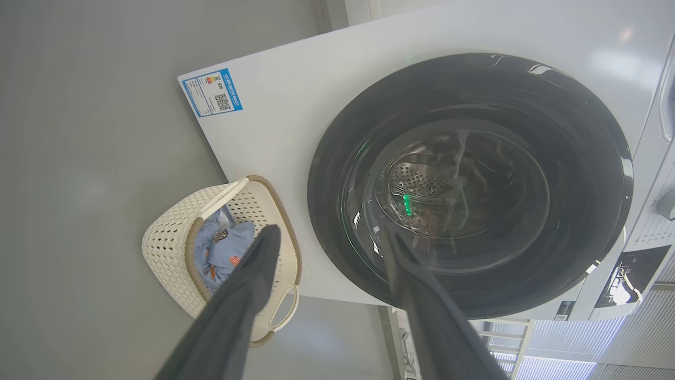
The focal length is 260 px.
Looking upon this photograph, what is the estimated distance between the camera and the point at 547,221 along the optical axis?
0.391m

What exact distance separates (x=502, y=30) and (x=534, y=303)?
0.421 metres

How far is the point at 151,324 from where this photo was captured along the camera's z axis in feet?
1.303

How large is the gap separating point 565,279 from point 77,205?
2.302 ft

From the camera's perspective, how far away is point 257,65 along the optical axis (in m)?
0.384

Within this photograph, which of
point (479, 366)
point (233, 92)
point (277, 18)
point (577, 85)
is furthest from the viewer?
point (277, 18)

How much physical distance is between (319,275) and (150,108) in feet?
1.547

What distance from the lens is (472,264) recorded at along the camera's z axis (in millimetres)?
472

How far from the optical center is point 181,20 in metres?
0.465

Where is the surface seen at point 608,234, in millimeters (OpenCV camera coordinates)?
(376, 69, 343)

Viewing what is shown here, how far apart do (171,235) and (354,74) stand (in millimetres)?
333

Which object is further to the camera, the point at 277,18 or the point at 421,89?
the point at 277,18

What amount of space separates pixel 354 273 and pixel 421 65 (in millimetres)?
382

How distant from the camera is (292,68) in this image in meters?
0.371

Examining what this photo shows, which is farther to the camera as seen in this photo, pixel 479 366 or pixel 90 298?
pixel 90 298

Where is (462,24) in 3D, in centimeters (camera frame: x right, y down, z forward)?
(14.5, -18.1, 29.2)

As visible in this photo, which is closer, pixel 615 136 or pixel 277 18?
pixel 615 136

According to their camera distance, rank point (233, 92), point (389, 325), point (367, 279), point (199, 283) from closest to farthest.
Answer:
point (199, 283)
point (233, 92)
point (367, 279)
point (389, 325)

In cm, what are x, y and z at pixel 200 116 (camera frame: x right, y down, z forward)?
(-24.1, -11.9, 46.5)

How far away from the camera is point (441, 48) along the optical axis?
1.012 ft

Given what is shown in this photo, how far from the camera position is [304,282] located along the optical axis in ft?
2.134

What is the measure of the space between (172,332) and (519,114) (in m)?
0.606

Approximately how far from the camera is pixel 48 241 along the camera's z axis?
0.291 m
